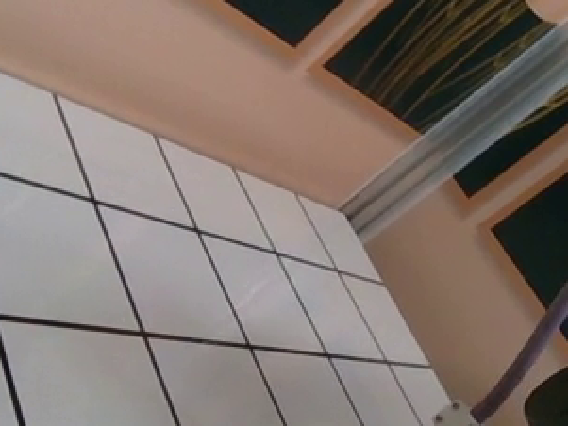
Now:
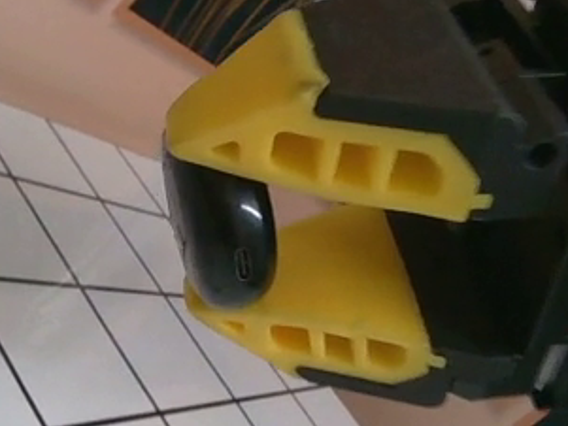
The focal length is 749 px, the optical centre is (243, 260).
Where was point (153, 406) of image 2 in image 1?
out of view
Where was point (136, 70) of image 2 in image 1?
[323, 123]
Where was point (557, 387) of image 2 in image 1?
moved
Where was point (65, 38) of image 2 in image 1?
[259, 93]
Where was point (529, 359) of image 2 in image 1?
moved
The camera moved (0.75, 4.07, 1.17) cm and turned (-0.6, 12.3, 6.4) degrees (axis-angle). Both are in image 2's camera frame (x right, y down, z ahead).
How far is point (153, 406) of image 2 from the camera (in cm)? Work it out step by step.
In image 1: out of view, so can't triangulate
Depth ~ 45.2 cm
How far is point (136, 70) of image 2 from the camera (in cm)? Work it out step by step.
In image 1: (323, 123)
Lens distortion: small
With the camera's turn undone = (323, 123) rotated by (0.6, -12.3, -6.4) degrees = (146, 115)
Parallax in y = 115 - 70 = 45 px
Pixels from centre = 115 - 260 = -145 px
Depth = (focal length * move down - pixels from centre * move ahead) / parallax = (749 * 4.07 - (-145) * 1.17) / 45 = (3048.43 - (-169.65)) / 45 = 3218.08 / 45 = 71.5 cm
